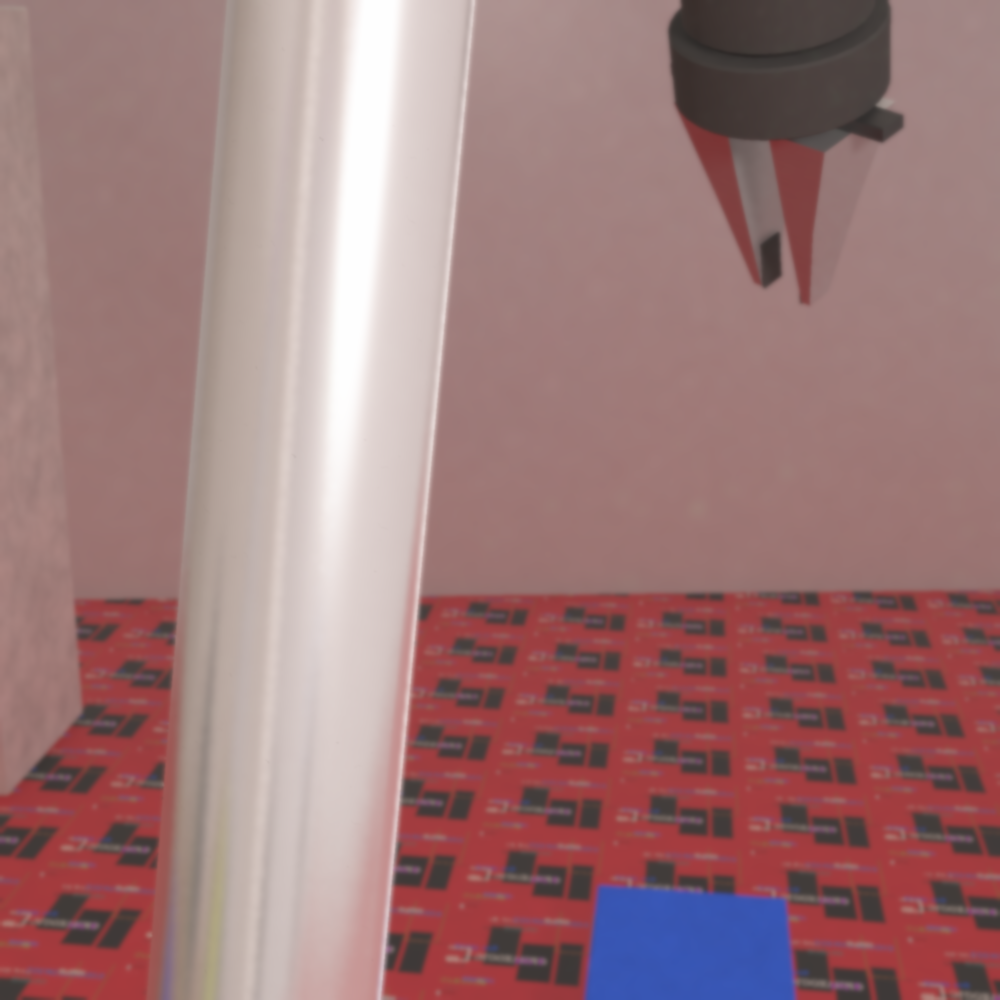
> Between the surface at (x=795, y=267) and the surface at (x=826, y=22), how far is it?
The distance is about 107 mm.
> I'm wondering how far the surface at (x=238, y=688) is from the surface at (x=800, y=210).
Roughly 361 mm.
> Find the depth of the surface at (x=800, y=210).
Estimated at 554 mm.
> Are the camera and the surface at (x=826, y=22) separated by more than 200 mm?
yes
